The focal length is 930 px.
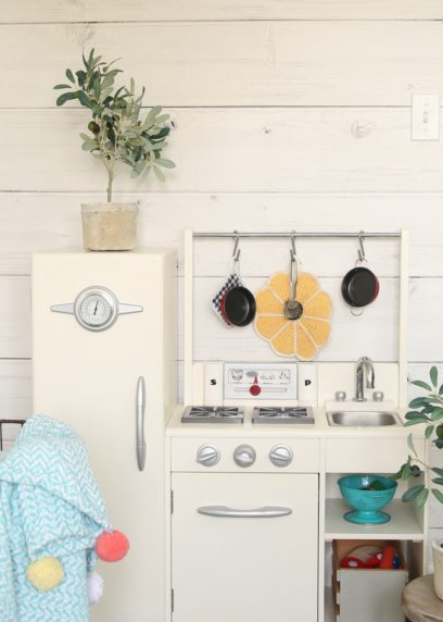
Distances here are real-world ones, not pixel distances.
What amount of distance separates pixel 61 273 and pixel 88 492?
32.6 inches

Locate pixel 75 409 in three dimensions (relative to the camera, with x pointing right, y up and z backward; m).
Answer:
(-0.39, -0.26, -2.45)

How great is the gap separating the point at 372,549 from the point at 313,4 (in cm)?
160

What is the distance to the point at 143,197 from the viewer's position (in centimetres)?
280

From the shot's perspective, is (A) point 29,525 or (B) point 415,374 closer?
(A) point 29,525

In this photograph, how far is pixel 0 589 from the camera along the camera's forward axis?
1626 millimetres

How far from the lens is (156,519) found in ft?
8.17

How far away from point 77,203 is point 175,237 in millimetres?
315

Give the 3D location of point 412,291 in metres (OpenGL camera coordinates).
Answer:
(0.57, 0.06, -2.81)

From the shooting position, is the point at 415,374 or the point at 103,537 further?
the point at 415,374

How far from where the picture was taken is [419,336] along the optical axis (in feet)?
9.25

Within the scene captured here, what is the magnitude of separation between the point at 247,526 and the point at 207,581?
0.18 metres

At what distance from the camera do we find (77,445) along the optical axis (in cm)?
185

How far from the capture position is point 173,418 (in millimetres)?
2620

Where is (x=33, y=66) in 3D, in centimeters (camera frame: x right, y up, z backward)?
(-57, 74, -278)

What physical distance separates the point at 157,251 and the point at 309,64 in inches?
29.6

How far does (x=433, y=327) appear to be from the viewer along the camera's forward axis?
281 cm

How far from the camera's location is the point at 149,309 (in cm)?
243

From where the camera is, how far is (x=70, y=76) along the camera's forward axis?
2510mm

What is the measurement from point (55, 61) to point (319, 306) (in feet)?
3.54

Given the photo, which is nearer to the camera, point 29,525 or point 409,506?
point 29,525
